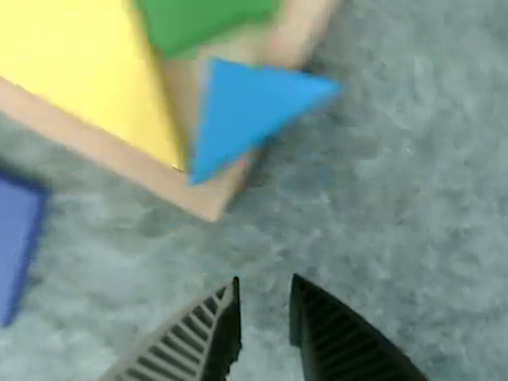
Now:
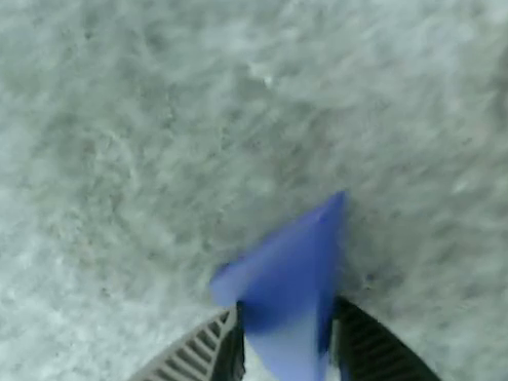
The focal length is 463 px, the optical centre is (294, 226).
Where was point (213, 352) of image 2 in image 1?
on the gripper
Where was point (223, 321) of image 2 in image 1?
on the gripper
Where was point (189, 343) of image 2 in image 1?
on the gripper
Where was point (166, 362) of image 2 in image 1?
on the gripper
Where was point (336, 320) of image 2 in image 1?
on the gripper
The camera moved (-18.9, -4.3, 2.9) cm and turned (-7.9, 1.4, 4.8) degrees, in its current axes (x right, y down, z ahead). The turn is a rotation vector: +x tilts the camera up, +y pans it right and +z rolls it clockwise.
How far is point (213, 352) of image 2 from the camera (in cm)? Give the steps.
In image 1: it moves with the camera, so can't triangulate
Depth by eye ≈ 9.8 cm
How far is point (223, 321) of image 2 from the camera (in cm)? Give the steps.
In image 1: it moves with the camera, so can't triangulate
Depth by eye ≈ 11.0 cm
